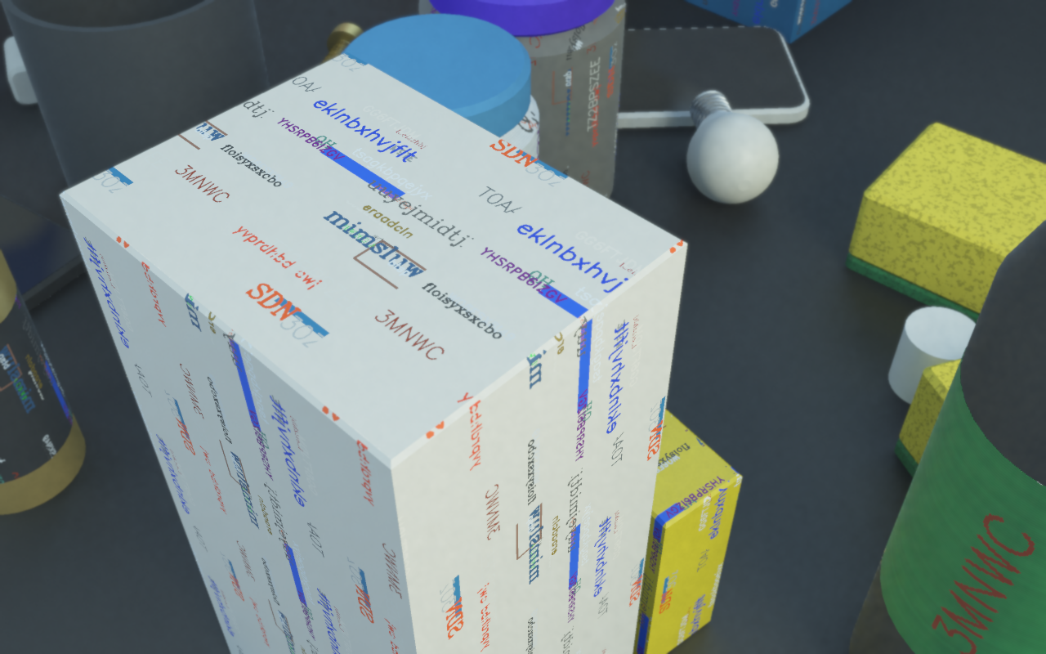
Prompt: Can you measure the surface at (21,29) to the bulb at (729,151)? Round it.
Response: About 11 in

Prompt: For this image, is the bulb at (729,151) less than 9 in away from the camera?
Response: No

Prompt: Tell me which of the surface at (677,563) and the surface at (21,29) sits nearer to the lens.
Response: The surface at (677,563)

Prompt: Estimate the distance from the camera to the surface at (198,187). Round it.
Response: About 8 in

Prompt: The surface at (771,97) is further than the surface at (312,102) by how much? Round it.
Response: About 11 in

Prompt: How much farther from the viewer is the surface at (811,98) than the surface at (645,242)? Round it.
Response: About 13 in

